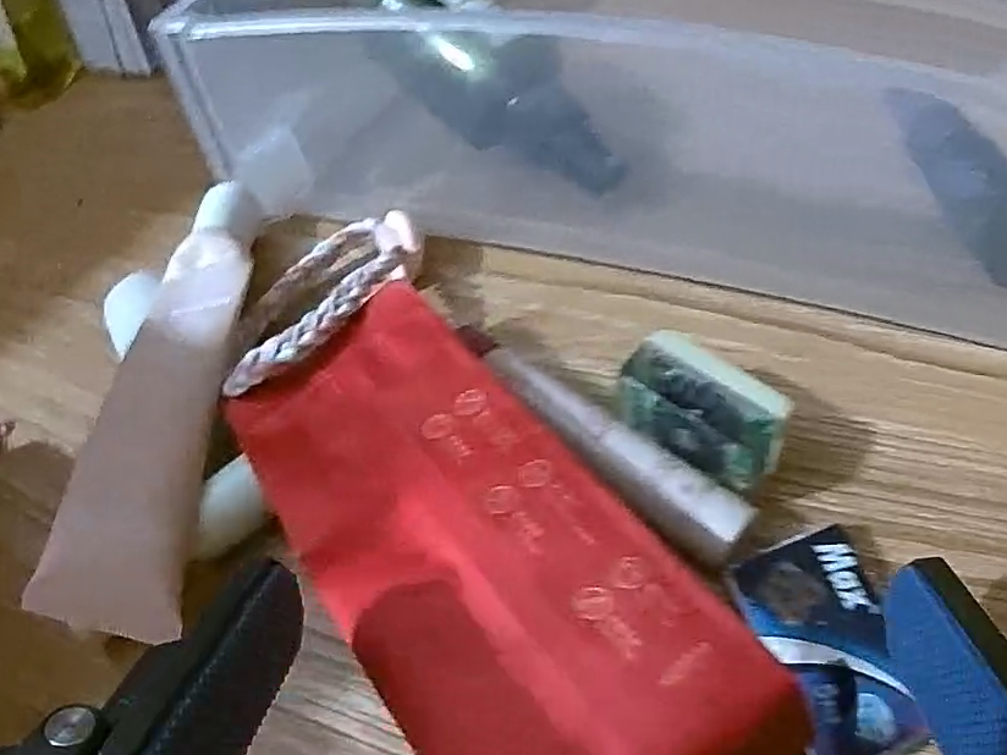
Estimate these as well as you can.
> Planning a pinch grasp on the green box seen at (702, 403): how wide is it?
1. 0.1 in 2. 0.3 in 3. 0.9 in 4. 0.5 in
3
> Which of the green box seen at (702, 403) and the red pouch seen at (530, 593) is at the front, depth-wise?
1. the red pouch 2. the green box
1
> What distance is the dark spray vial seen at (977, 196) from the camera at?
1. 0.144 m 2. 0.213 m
1
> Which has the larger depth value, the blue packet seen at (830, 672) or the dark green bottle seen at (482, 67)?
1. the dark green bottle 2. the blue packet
1
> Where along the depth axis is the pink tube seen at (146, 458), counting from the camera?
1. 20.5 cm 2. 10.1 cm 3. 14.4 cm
3
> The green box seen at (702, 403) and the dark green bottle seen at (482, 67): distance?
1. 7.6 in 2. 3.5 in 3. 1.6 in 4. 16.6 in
2
